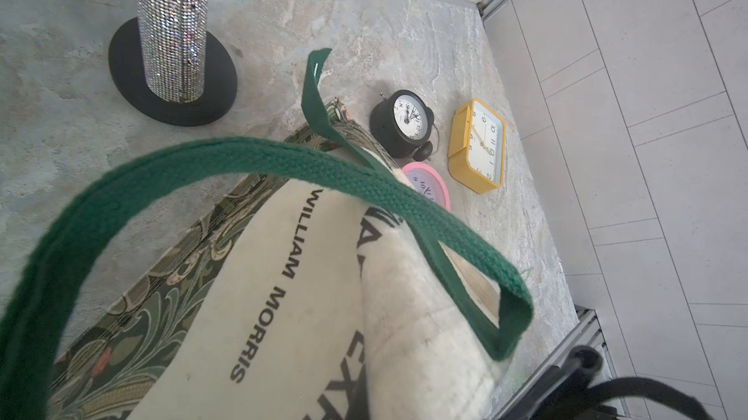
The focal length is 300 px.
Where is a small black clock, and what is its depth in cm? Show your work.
Pixel: (402, 117)
Edge pixels: (381, 101), (430, 153)
Apparent size = √((430 - 381)² + (153 - 101)²) = 71 px
True size ≈ 10.4 cm
Distance from the camera = focal length × true size / apparent size = 300 × 10.4 / 71 = 43.9 cm
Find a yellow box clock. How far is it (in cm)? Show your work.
Pixel: (476, 145)
Edge pixels: (475, 191), (478, 99)
Apparent size = √((478 - 475)² + (191 - 99)²) = 92 px
True size ≈ 15.8 cm
Distance from the camera = focal length × true size / apparent size = 300 × 15.8 / 92 = 51.5 cm
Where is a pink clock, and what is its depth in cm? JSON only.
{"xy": [420, 171], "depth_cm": 44.7}
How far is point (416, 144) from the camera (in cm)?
43.4
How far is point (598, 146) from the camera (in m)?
0.61
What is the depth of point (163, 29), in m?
0.19
